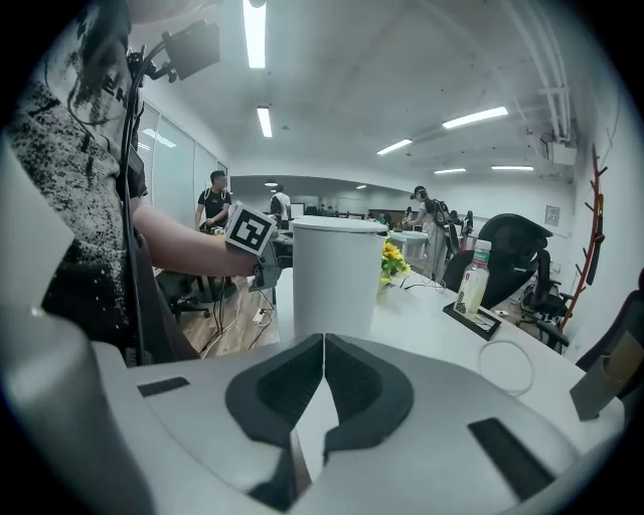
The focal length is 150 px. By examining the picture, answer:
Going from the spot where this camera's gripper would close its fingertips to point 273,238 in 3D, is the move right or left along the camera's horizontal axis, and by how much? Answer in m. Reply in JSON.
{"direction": "left", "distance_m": 0.081}

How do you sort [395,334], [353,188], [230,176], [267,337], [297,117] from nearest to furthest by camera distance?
[395,334]
[267,337]
[297,117]
[230,176]
[353,188]

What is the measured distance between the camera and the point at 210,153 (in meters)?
2.476

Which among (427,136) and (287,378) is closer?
(287,378)

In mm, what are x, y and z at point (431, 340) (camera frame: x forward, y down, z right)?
(266, 179, 234)

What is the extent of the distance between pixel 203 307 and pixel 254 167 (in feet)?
12.846

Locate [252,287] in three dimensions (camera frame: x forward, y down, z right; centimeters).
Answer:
(29.7, 6.0, -14.9)

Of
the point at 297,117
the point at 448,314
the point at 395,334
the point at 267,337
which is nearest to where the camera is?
the point at 395,334

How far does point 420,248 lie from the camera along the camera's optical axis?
350.2 centimetres

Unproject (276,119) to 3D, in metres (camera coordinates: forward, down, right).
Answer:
(2.576, -3.069, -1.041)

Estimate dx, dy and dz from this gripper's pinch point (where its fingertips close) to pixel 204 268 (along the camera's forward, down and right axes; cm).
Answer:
(13.6, -3.5, -21.5)

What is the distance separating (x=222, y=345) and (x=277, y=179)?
174.93 inches

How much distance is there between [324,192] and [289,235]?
4.769 metres

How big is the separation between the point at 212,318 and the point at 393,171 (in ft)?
19.331

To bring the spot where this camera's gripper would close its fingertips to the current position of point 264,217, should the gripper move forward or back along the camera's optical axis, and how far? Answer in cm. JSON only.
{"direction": "forward", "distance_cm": 12.4}

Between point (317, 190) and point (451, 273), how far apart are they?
15.401 feet

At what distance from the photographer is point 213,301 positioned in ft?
5.362

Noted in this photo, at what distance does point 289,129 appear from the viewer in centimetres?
295.3

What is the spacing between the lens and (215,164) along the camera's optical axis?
282.6cm

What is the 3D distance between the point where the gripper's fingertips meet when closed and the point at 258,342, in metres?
1.358

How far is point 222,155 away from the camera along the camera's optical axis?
3.106m

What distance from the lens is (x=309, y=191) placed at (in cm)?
453.4

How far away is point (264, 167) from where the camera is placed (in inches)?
148.90

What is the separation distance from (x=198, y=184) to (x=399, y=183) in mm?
5739

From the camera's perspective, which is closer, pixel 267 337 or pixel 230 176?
pixel 267 337

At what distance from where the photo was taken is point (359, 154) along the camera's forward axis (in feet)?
13.134
